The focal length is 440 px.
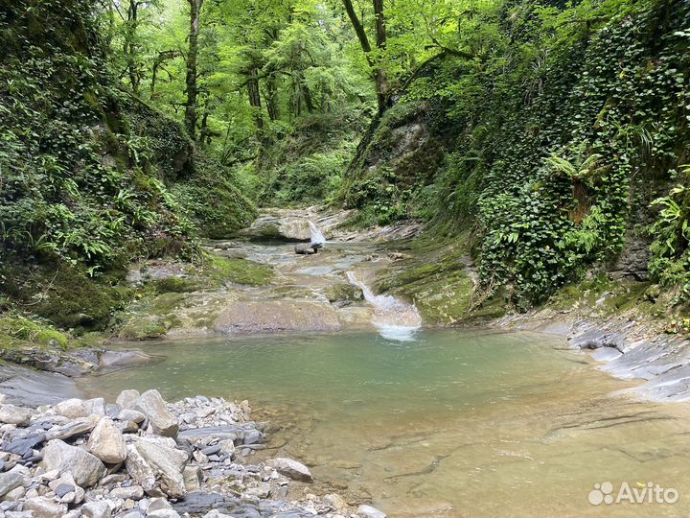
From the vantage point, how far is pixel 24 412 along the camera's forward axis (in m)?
3.56

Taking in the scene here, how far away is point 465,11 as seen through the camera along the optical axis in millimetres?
14648

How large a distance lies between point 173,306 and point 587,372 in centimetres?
788

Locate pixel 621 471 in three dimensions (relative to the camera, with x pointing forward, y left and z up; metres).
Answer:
(3.13, -1.96, -1.51)

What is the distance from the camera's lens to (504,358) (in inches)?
261

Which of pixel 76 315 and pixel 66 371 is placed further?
pixel 76 315

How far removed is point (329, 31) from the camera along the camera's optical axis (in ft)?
102

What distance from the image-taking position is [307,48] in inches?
1054

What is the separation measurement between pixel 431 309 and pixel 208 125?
760 inches

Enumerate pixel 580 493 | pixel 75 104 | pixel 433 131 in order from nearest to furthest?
pixel 580 493 → pixel 75 104 → pixel 433 131

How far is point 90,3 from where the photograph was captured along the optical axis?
39.8ft

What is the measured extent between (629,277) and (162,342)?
8.50 meters

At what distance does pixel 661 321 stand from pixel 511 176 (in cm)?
526

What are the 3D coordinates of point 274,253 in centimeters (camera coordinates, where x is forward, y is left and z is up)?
(1506, 240, 18)

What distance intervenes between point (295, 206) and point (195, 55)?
10.2 m

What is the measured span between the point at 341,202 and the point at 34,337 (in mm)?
15673

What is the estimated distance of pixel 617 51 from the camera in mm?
8719

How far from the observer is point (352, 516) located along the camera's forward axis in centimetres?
291

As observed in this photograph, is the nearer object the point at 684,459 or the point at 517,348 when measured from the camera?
the point at 684,459

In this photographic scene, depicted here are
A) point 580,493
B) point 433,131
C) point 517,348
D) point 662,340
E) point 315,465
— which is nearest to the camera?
point 580,493

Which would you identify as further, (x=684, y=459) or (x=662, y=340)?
(x=662, y=340)

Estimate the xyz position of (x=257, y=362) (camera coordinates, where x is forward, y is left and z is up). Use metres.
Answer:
(7.07, 1.40, -1.65)

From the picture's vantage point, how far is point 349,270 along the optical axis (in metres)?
12.4
